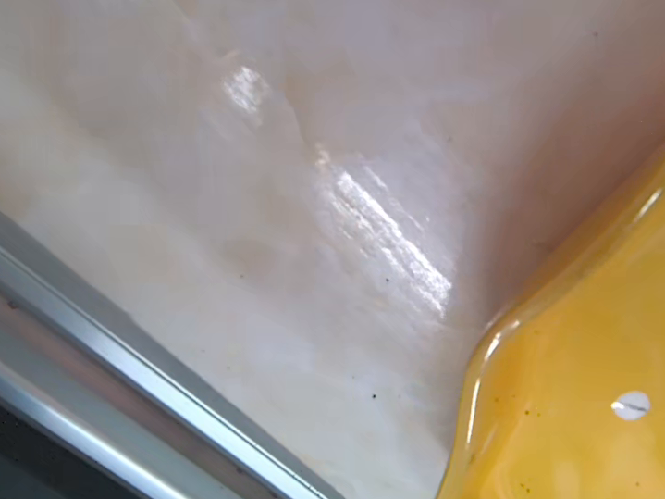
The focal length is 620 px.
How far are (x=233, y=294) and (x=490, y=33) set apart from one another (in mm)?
75

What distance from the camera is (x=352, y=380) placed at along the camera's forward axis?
0.149m

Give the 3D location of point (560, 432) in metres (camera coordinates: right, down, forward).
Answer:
(0.053, 0.040, 0.137)

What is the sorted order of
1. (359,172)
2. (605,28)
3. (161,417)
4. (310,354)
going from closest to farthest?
(605,28) < (359,172) < (310,354) < (161,417)

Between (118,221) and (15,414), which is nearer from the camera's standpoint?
(118,221)

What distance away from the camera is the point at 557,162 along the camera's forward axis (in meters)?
0.117

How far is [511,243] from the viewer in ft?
0.415

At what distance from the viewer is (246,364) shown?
0.151m

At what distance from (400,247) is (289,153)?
2.9 centimetres

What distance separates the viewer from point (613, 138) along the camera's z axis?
0.113 m

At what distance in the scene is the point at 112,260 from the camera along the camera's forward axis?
142mm

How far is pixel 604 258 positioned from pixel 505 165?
2.8 centimetres

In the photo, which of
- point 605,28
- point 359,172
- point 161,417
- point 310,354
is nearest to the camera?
point 605,28

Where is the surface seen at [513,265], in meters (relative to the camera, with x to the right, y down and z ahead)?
(0.039, 0.003, 0.129)

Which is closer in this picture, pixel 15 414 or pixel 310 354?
pixel 310 354

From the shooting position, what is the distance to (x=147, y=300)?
14.6 centimetres

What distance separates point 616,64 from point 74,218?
11.0 centimetres

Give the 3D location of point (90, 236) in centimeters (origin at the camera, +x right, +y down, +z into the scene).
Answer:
(-4.8, -0.2, 14.0)

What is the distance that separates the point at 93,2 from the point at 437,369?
97mm

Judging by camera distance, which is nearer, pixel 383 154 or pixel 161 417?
pixel 383 154

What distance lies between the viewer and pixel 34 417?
0.170 metres

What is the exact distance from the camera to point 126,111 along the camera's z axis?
0.126m

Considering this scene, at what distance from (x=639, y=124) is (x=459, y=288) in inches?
1.92
